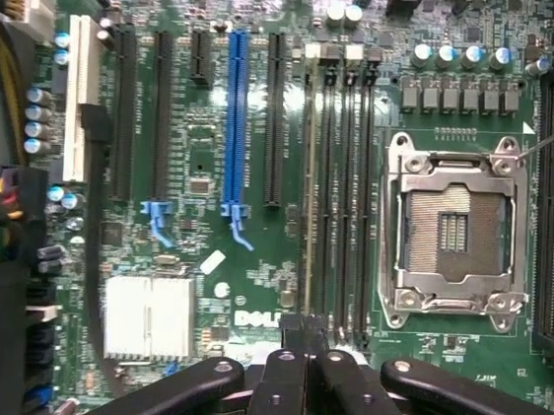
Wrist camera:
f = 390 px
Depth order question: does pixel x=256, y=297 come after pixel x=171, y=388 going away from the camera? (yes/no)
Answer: Yes.
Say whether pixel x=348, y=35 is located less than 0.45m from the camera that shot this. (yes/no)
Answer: Yes.
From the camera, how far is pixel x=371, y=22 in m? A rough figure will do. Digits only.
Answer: 0.21
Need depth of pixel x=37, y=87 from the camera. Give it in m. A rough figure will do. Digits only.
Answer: 0.22
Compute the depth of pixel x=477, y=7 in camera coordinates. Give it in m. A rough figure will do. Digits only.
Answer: 0.20
